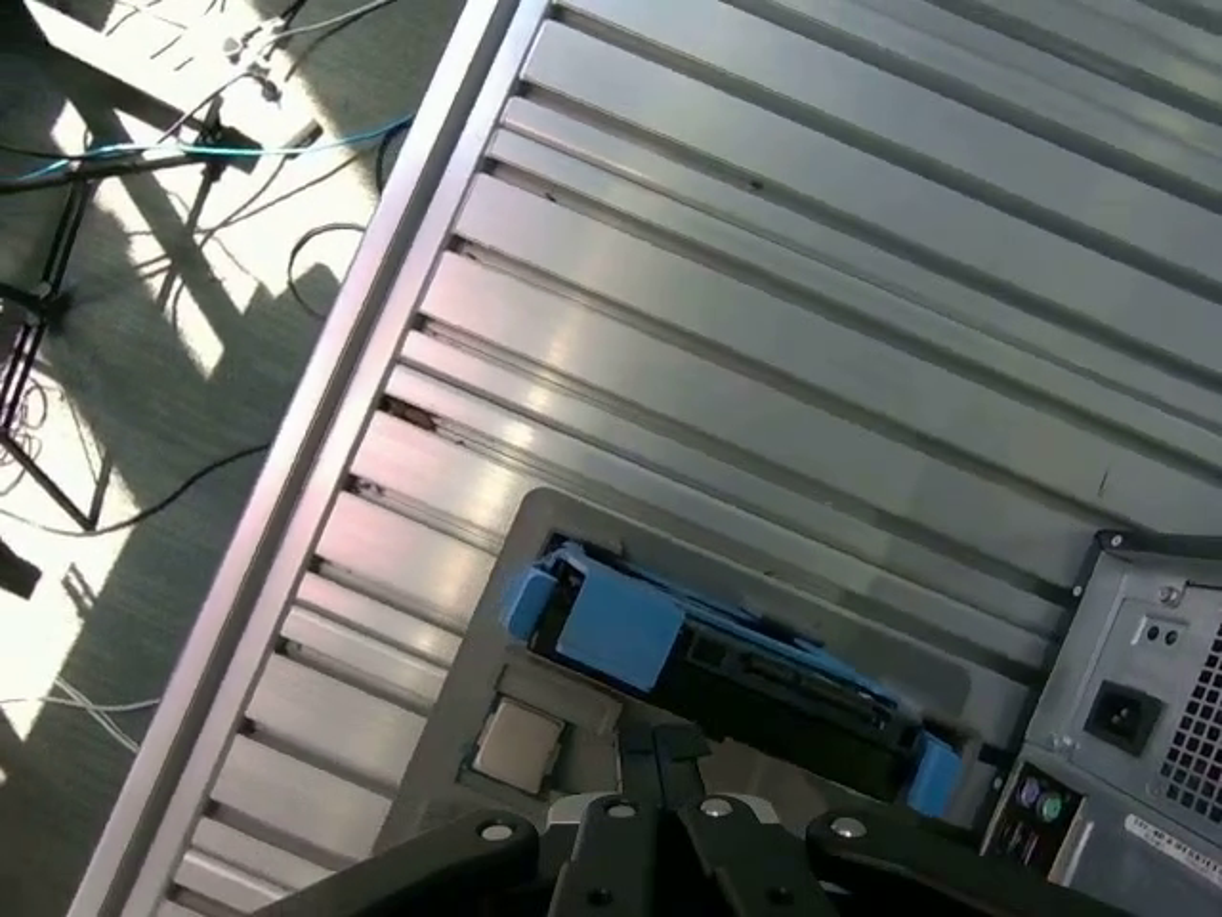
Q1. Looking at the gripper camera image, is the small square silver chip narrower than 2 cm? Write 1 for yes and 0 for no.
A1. 0

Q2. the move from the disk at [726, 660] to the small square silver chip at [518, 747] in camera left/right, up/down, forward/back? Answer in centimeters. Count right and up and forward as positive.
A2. -6.8, -7.2, +13.3

